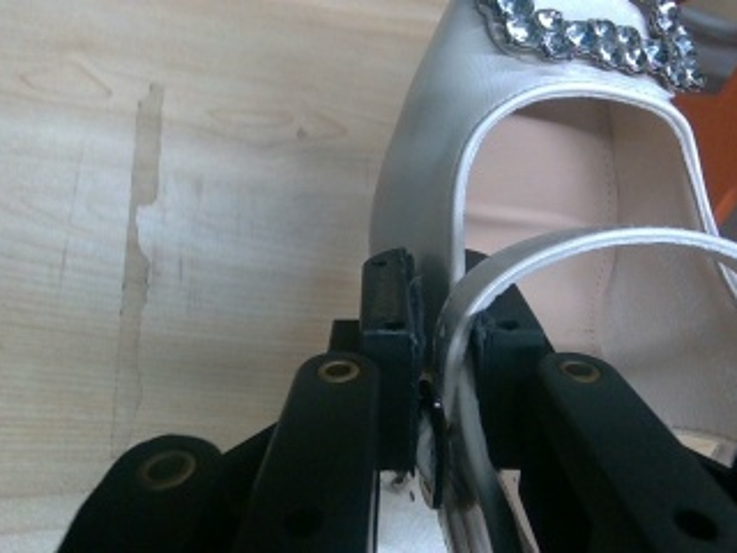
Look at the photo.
Of the spot at (636, 374) and the spot at (724, 226), the one farther from the camera is the spot at (724, 226).
Judging by eye, the spot at (72, 369) is 179 mm from the camera.
The spot at (533, 452) appears at a camera distance of 74 mm.
Measured in 3D, the distance from the spot at (171, 261) to the spot at (533, 452) is 163 mm.
Going straight from the spot at (724, 226) to the spot at (636, 374) covers 201 mm.
The spot at (86, 328) appears at a camera distance of 183 mm.
Measured from the camera, the spot at (171, 261) is 198 mm away.
